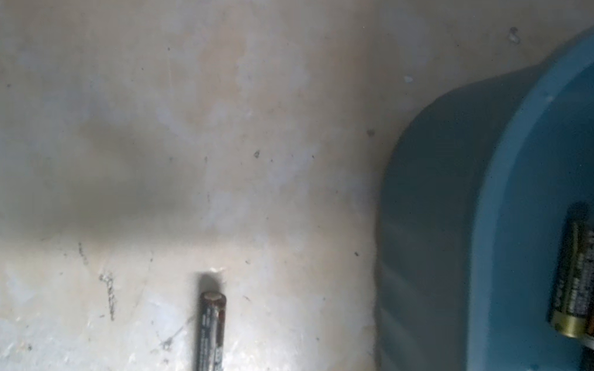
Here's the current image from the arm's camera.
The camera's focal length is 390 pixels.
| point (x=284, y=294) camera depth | 15.2 cm. |
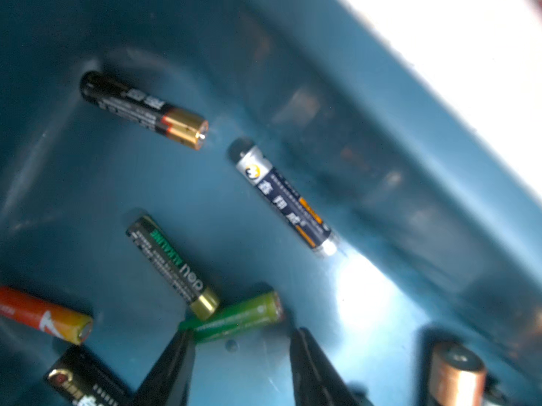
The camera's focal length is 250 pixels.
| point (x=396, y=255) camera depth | 9.0 cm. |
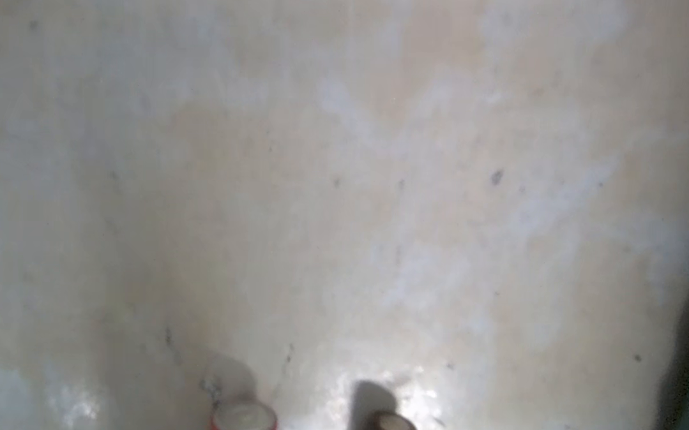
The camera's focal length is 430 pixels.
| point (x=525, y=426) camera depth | 10.5 cm. |
